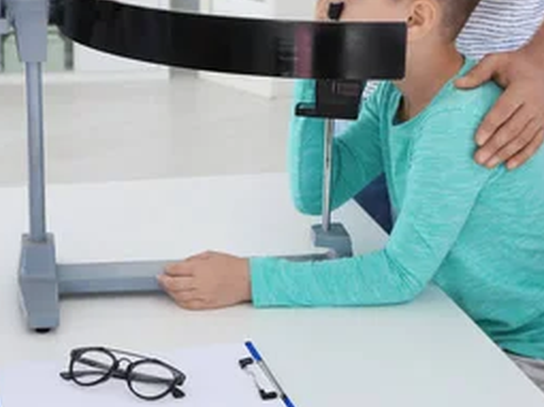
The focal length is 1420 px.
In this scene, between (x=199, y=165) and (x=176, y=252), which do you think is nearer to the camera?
(x=176, y=252)

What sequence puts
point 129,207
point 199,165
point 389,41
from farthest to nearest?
1. point 199,165
2. point 129,207
3. point 389,41

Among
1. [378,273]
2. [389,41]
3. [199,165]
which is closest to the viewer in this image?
[389,41]

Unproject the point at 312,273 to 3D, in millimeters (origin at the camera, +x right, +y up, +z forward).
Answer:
(45, -79, 1608)

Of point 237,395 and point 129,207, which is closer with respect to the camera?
point 237,395

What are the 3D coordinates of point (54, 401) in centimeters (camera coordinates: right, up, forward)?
(-21, -19, 136)

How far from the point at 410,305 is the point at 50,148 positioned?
3.07m

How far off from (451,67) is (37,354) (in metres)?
0.61

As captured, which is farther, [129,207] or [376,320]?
[129,207]

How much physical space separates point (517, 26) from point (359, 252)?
459 mm

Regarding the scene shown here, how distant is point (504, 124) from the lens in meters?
1.62

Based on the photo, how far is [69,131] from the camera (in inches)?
187

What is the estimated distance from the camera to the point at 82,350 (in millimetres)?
1441

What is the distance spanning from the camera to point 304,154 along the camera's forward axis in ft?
6.04

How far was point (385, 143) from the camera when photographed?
1.88m

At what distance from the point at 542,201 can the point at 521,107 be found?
13 cm

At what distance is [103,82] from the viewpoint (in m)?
5.44

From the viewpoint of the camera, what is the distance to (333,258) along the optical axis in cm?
169

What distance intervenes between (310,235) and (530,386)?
0.46 m

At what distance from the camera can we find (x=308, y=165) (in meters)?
1.84

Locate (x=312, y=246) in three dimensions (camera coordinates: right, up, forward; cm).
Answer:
(5, -5, 179)

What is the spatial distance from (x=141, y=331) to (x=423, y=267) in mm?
322

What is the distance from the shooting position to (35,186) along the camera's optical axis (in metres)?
1.60
